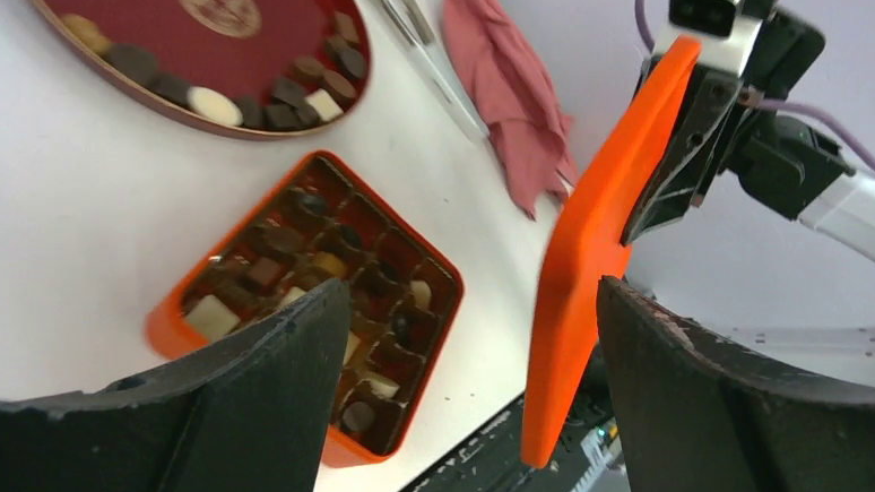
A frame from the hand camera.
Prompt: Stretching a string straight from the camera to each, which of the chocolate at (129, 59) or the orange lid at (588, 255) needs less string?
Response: the orange lid

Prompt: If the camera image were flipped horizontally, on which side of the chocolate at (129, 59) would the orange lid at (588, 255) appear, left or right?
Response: left

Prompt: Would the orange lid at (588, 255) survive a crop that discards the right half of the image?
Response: no

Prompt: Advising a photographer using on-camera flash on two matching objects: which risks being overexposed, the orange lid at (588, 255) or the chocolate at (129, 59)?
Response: the orange lid

